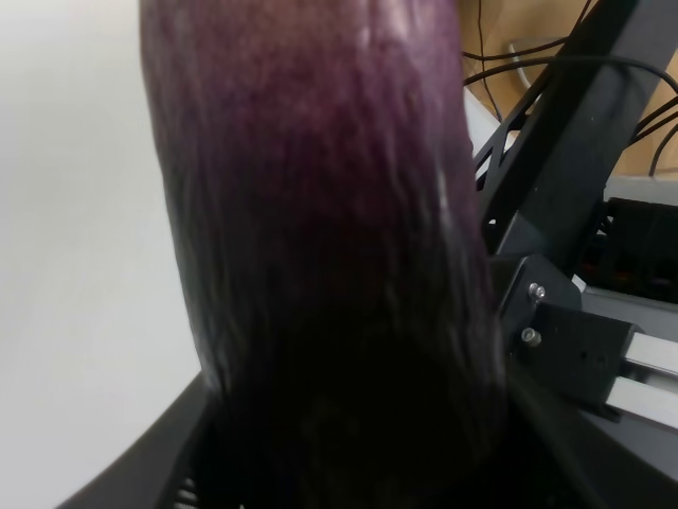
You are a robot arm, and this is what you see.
Measured from the camera, the closer of the spot at pixel 645,360 and the spot at pixel 448,135 is the spot at pixel 448,135.
Checking the spot at pixel 282,190 against the spot at pixel 51,302, the farther from the camera turns out to be the spot at pixel 51,302.
The z-distance from the camera to the eggplant near 318,265 is 79mm.
The spot at pixel 644,374 lies at roughly 303mm from the camera.
